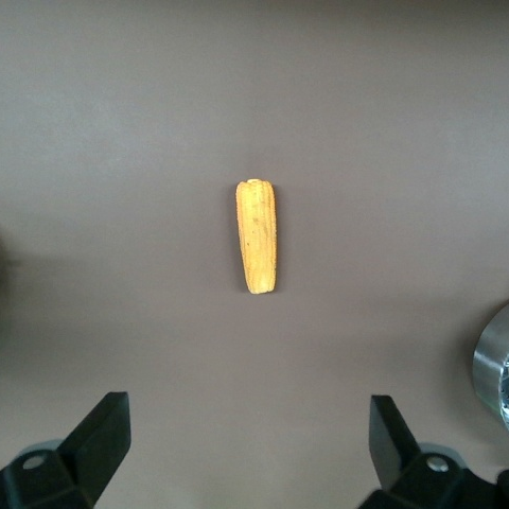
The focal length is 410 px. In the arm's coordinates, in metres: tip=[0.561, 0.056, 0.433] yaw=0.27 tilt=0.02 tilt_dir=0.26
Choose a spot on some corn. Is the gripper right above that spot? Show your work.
Corn: pixel (255, 198)
Going straight down, the gripper lands at: (265, 267)
Error right in the picture ≈ -0.012 m
Error up in the picture ≈ 0.091 m
Picture right, in the arm's axes = (cos(yaw), sin(yaw)) = (cos(0.27), sin(0.27)) = (0.964, 0.267)
Picture up, in the arm's axes = (-sin(yaw), cos(yaw)) = (-0.267, 0.964)
Move = error right × picture right + error up × picture up = -0.012 × (0.964, 0.267) + 0.091 × (-0.267, 0.964) = (-0.036, 0.085) m
New position = tip + move = (0.561, 0.056) + (-0.036, 0.085) = (0.525, 0.141) m
Length of the move = √((-0.036)² + 0.085²) = 0.092 m
Lined up (within 0.02 m)? 0.092 ≥ 0.02, so no
